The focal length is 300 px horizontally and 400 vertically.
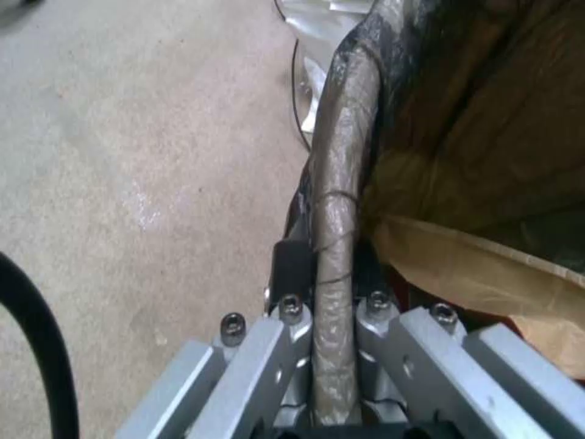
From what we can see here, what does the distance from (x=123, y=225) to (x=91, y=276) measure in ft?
0.295

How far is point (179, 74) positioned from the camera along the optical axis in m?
0.808

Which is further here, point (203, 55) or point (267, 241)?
point (203, 55)

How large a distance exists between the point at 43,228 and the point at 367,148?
69.9 cm

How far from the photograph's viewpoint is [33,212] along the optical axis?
0.604 metres

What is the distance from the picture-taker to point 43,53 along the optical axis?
865 mm

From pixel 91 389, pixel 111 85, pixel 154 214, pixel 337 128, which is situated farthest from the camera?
pixel 111 85

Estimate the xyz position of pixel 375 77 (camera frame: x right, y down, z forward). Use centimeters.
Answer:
(3.8, -4.8, 13.2)

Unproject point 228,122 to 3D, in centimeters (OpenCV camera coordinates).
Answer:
(-14.9, -17.5, 71.2)

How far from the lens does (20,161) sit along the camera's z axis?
669mm

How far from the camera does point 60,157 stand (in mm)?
673

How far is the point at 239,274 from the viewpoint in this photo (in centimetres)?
53.0

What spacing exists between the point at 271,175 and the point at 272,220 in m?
0.087

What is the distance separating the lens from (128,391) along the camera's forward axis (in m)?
0.444

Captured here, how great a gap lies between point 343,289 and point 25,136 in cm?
90.4

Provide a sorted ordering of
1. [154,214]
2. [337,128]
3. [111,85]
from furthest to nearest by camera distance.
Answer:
[111,85] > [154,214] > [337,128]

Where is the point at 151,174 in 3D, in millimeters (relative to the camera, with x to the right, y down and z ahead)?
(-303, -75, 645)

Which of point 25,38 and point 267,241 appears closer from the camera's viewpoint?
point 267,241

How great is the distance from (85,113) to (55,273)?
1.143ft

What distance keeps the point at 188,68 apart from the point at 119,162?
28.4cm

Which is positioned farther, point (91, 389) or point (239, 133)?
point (239, 133)

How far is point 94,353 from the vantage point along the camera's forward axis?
1.550 feet

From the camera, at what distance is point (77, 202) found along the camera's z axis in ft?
2.014
